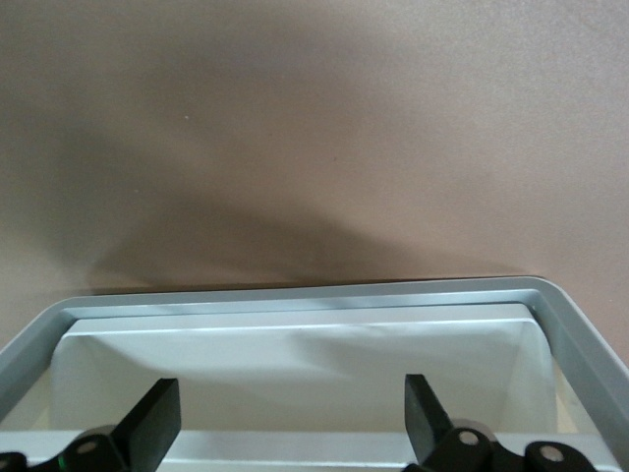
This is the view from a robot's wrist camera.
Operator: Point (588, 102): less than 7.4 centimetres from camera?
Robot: no
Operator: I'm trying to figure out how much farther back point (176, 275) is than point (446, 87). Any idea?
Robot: 6.7 centimetres
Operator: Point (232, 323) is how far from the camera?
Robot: 20.4 centimetres
